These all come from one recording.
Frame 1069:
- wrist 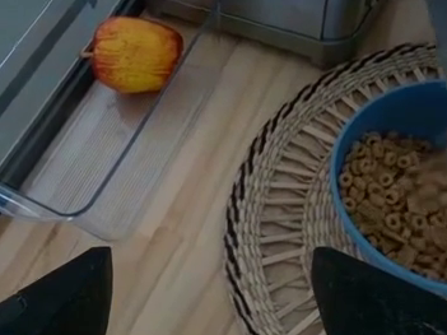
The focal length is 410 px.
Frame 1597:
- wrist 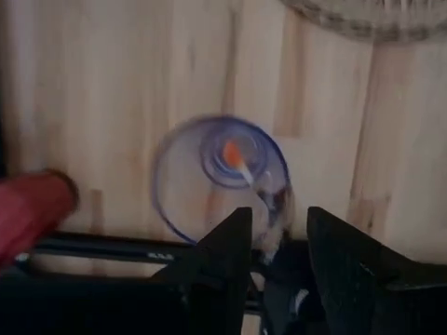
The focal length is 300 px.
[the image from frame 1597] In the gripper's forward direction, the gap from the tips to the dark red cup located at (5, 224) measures 11 centimetres.
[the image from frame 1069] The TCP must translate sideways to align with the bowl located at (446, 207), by 16 centimetres right.
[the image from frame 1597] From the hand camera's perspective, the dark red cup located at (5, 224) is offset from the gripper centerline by 7 centimetres down.
